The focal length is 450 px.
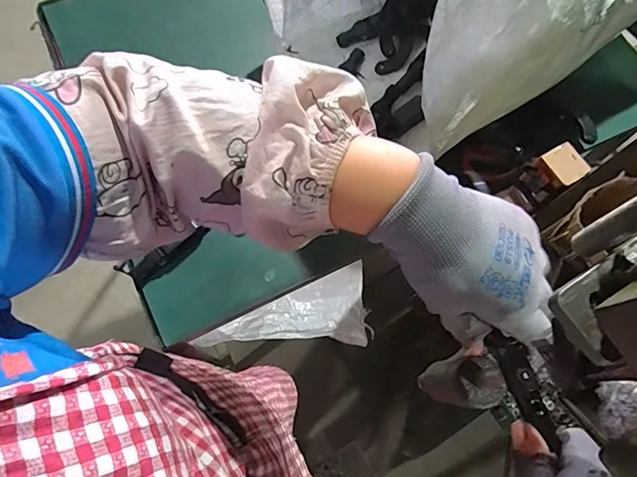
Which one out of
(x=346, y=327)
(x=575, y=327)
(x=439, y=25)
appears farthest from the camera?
(x=346, y=327)

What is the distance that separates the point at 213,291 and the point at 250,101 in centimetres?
37.1

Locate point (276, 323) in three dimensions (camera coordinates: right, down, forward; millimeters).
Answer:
(-87, 177, 934)

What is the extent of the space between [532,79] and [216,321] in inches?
19.85

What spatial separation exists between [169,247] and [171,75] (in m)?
0.344

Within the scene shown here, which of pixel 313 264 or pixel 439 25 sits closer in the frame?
pixel 439 25

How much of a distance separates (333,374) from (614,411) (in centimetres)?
108.0

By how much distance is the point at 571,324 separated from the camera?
16.0cm

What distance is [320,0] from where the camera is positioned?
730 mm

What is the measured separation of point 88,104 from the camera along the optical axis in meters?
0.254

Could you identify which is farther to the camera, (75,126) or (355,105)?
(355,105)

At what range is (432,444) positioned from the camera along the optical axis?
118.8cm

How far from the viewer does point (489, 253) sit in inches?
10.54

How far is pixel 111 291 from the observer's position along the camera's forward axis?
1.313 m

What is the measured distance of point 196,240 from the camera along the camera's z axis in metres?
0.601

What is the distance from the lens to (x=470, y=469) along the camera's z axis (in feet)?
3.903

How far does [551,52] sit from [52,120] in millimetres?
549

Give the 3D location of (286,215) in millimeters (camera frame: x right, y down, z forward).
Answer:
(-19, -14, 268)

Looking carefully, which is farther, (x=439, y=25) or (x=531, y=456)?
(x=439, y=25)

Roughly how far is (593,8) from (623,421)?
540 millimetres

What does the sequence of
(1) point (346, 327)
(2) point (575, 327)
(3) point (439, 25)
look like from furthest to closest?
(1) point (346, 327), (3) point (439, 25), (2) point (575, 327)

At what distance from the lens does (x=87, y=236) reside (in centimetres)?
26.1

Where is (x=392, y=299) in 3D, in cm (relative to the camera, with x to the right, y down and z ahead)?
(19.3, 16.0, 118.1)
